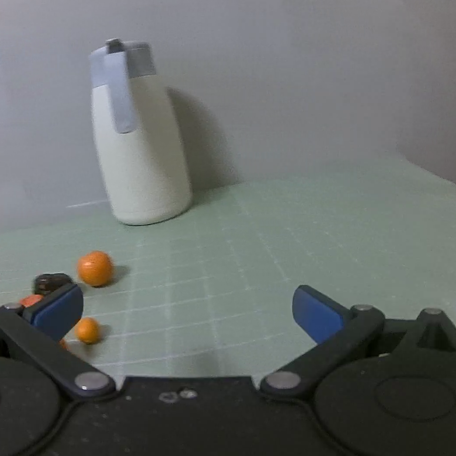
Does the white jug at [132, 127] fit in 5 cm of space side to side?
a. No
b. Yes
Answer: a
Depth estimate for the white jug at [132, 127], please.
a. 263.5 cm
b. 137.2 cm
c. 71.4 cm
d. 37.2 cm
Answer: d
